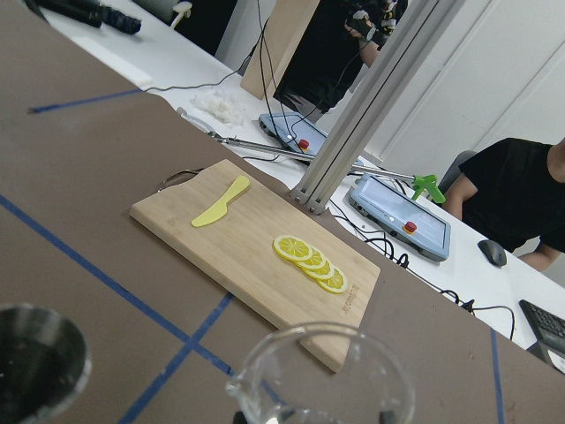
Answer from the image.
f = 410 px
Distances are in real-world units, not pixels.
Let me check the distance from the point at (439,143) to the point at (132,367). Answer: They're about 240.8 centimeters apart.
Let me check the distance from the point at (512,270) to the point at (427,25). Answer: They're about 94.7 centimeters apart.
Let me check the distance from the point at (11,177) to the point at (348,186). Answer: They're about 83.9 centimeters apart.
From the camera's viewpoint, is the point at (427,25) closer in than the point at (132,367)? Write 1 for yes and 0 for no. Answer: 0
